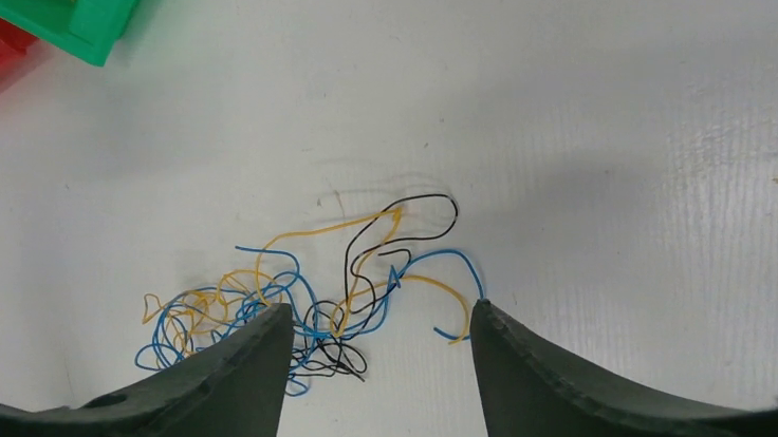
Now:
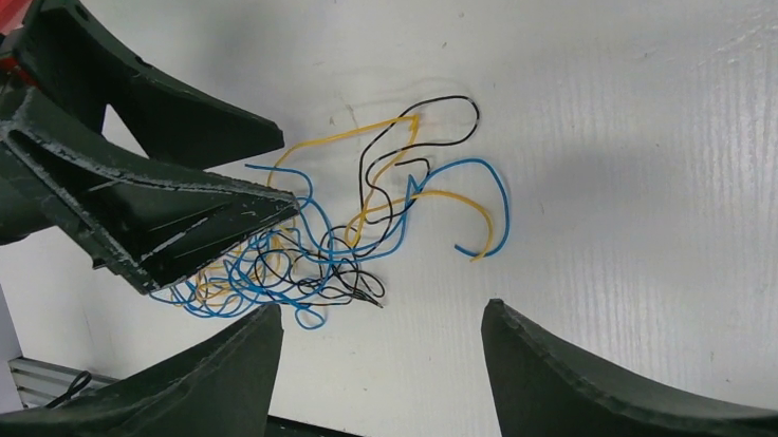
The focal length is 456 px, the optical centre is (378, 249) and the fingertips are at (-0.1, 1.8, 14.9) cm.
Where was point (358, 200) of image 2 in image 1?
[343, 284]
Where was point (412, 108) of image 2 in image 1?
[395, 203]
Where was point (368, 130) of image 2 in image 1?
[353, 224]
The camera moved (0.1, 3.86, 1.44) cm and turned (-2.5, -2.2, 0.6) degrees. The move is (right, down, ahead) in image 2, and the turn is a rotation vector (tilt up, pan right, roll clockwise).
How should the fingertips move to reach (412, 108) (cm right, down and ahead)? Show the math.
Same point in image 1: (395, 203)
Lens distortion: small
Corrected for the turn = (395, 203) rotated by (2.5, 2.2, -0.6) degrees = (412, 182)
Parallax in y = 182 - 108 = 74 px
Pixels from centre = 182 - 249 = -67 px
Depth = (focal length * move down - pixels from centre * move ahead) / parallax = (456 * 3.86 - (-67) * 1.44) / 74 = (1760.16 - (-96.48)) / 74 = 1856.64 / 74 = 25.1 cm
Right of the camera = (x - centre x) * depth / focal length = (412 - 378) * 25.1 / 456 = 1.9 cm
Down from the camera = (y - centre y) * depth / focal length = (108 - 249) * 25.1 / 456 = -7.8 cm
From the fingertips = (right, down, depth) - fingertips = (1.9, -7.8, 25.1) - (-0.1, 1.8, 14.9) = (2.0, -9.6, 10.2) cm
Is that point where the fingertips would close? no
